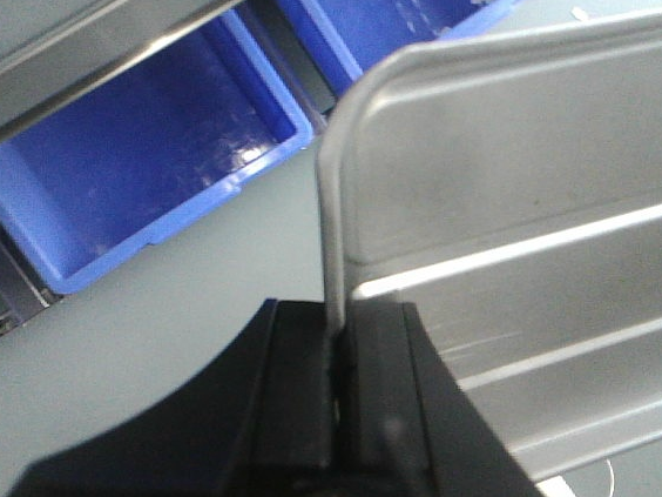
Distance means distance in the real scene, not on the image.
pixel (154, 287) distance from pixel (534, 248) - 0.81 metres.
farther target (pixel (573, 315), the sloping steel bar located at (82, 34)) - The sloping steel bar located at (82, 34).
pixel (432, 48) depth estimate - 0.12 metres.
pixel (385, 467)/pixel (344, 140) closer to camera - Pixel (385, 467).
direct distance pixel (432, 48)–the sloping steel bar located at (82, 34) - 0.15 metres.
